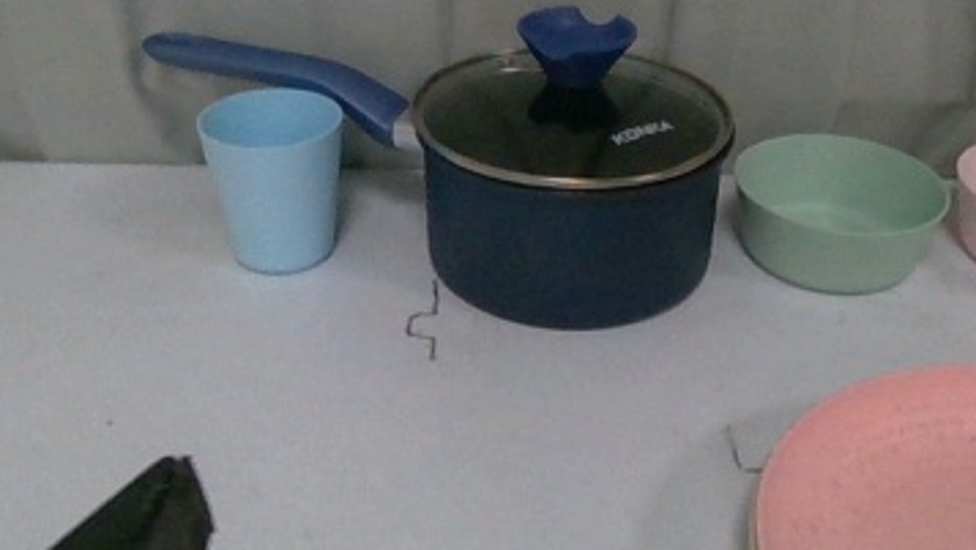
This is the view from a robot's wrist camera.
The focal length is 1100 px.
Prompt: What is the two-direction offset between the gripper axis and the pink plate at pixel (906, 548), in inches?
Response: right 5.7, down 9.6

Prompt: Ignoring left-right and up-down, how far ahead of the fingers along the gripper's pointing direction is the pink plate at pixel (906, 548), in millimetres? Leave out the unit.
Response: 226

